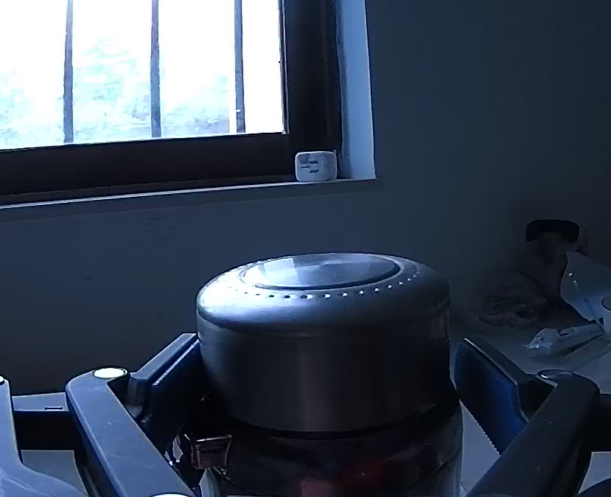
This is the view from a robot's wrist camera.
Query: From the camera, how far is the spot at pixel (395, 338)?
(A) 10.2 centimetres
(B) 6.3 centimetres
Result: A
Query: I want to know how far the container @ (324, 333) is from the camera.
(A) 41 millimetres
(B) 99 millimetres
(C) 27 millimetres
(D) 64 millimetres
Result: B
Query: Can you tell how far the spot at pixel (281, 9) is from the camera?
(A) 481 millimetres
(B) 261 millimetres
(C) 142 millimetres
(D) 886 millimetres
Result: D
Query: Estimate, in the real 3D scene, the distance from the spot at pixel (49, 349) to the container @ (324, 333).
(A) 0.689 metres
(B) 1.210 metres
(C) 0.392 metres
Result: A
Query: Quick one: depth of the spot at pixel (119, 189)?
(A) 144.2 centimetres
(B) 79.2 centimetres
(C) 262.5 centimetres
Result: B
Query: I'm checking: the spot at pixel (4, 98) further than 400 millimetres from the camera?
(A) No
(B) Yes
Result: B
